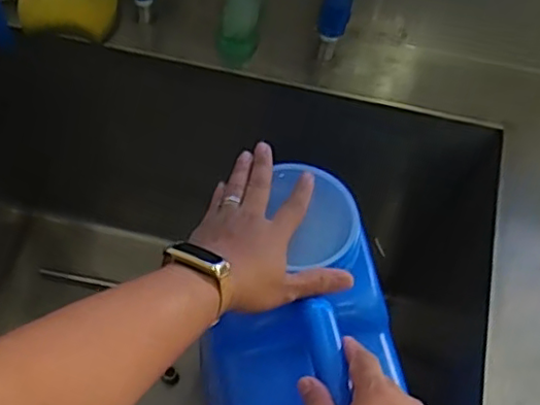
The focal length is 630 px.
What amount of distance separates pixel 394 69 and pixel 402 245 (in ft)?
1.165

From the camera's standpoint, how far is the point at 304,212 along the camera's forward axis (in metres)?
0.550

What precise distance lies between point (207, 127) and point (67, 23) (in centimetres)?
30.2

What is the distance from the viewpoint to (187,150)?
38.20 inches

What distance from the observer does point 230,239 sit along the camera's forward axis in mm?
499

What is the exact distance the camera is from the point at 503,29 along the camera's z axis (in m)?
0.815

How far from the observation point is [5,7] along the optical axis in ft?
2.230

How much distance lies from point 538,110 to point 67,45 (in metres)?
0.582

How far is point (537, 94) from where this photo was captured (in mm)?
840

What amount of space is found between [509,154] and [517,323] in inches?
7.49

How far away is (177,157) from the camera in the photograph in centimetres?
97.1

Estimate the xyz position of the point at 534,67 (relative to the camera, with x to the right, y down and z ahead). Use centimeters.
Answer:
(30.8, -15.1, 83.0)

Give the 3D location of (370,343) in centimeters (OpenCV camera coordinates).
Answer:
(9.1, 13.1, 57.5)

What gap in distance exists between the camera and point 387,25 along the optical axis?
0.766m

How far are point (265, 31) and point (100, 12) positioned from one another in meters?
0.184

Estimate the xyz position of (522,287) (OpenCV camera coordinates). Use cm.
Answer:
(22.8, 8.2, 59.9)

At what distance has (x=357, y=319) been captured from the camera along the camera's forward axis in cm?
57.2
